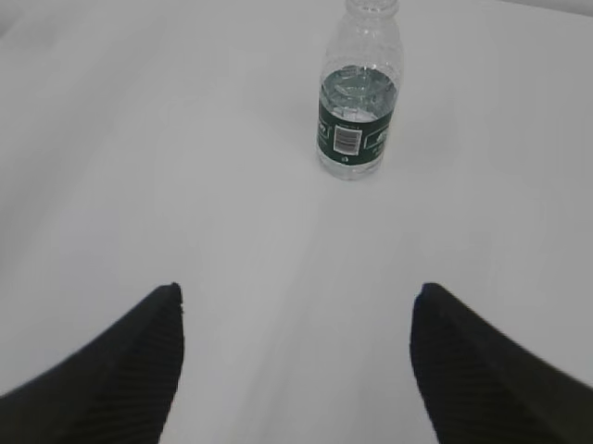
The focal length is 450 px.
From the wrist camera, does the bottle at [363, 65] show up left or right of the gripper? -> Right, judging by the image.
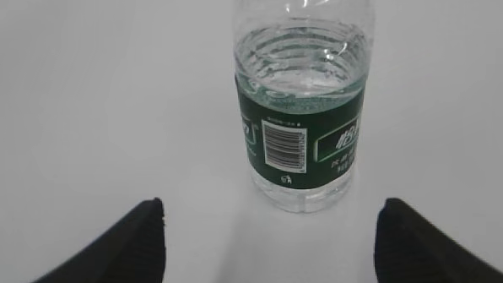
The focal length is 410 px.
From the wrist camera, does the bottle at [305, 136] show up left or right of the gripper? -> Right, judging by the image.
